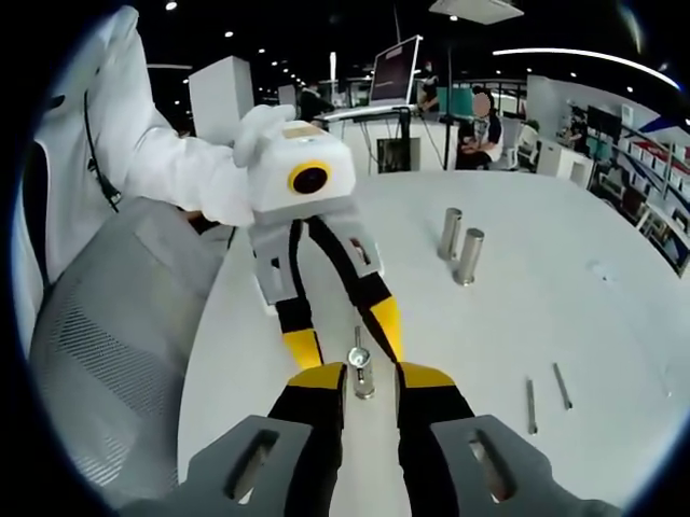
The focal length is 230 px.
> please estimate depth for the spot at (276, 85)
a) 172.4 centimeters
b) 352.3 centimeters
b
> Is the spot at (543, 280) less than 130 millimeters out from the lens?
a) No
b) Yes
a
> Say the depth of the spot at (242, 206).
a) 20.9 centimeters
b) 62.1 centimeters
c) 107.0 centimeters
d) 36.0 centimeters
a
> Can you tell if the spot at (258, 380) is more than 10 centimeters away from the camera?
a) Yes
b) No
a
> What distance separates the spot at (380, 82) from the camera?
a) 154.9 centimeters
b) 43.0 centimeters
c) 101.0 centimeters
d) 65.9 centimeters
d
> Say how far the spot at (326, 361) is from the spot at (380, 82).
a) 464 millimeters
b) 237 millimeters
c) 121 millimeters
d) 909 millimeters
d
